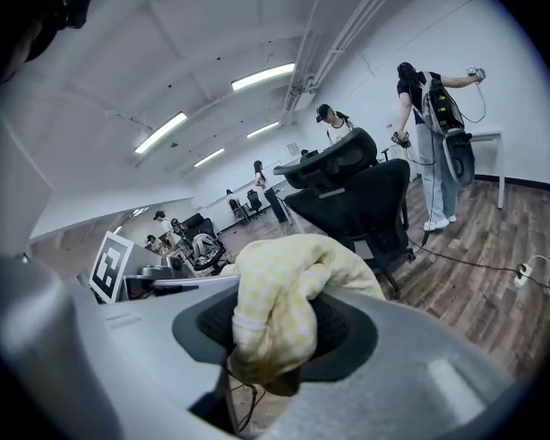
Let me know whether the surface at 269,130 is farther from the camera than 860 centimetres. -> Nope.
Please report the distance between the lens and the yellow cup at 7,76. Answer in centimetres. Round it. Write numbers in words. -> Not in frame.
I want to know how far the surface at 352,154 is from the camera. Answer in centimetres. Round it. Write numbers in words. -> Thirty-two centimetres.
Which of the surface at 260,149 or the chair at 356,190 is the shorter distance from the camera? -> The chair at 356,190.
